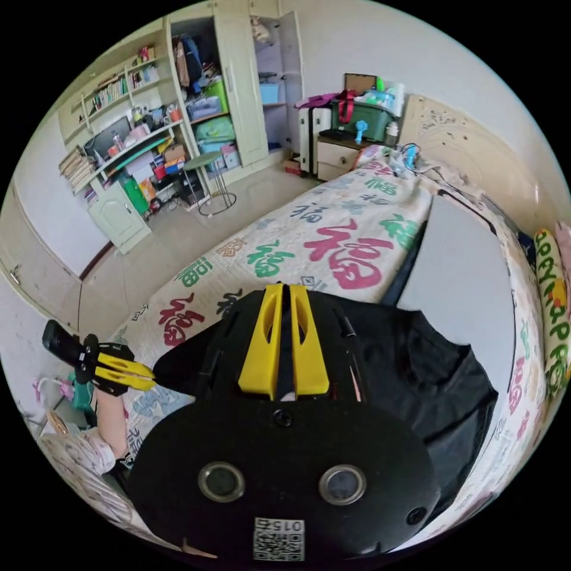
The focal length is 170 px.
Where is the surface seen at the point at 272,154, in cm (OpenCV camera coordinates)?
(-25.7, -250.9, 248.2)

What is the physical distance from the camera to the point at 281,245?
1.546ft

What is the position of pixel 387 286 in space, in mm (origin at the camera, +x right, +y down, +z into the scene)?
(237, -11, 355)

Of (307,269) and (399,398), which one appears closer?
(399,398)

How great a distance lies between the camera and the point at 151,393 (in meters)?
0.258

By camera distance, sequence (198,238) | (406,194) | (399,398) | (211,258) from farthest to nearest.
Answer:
(198,238), (406,194), (211,258), (399,398)

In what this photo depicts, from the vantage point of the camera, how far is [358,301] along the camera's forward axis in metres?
0.330

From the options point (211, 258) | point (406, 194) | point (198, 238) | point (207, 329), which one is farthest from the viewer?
point (198, 238)

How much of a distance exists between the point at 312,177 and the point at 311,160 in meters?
0.336

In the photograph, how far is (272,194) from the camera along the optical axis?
2079 mm

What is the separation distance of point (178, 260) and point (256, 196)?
52.23 inches

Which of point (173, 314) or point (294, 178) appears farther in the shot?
point (294, 178)

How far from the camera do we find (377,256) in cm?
41.3

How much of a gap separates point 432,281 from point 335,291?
27.4 cm

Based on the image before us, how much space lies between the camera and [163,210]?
225.0cm

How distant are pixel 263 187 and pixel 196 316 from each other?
2496 millimetres

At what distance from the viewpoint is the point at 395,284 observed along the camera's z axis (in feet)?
1.156

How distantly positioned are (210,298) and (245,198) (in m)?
2.184

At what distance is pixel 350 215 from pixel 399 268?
26.9 centimetres

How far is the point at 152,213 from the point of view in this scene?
2158 millimetres

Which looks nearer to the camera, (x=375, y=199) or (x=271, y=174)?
(x=375, y=199)

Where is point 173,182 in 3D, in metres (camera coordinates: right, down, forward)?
(-1.836, -1.756, 2.021)

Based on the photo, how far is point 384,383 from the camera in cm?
23.8
